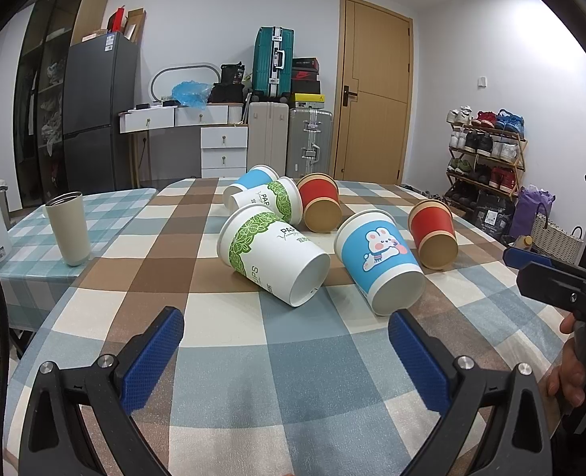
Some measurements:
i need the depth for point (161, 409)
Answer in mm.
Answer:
121 mm
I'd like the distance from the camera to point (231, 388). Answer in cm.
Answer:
15.1 cm
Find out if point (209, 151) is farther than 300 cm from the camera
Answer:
no
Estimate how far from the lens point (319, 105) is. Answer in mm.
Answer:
2030 mm
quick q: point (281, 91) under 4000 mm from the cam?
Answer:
yes
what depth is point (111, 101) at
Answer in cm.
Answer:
138.4 cm
